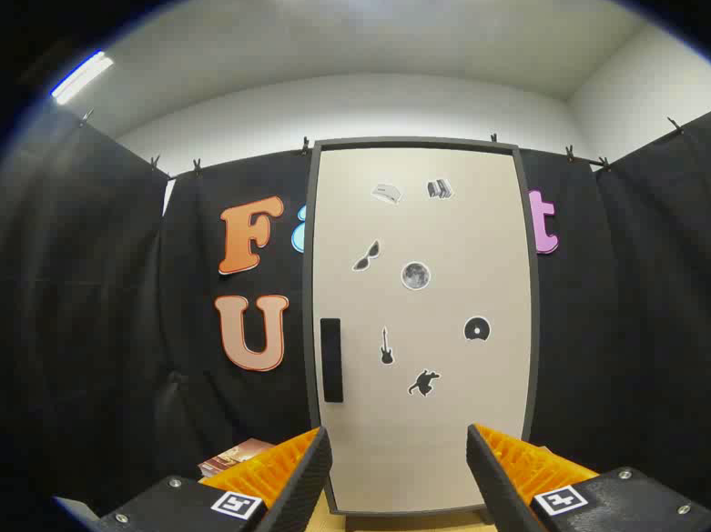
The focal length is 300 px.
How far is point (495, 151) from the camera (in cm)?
43.9
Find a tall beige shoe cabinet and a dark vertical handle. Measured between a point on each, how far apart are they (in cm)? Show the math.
Tall beige shoe cabinet: at (418, 332), depth ≈ 43.2 cm
Dark vertical handle: at (330, 360), depth ≈ 41.6 cm
Offset across the image ≈ 13.4 cm
Depth offset = 43.2 − 41.6 = 1.6 cm
Distance = √(offset across the image² + depth offset²) = √(13.4² + 1.6²) = 13.5 cm
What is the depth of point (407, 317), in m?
0.432
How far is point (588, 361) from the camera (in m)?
0.983
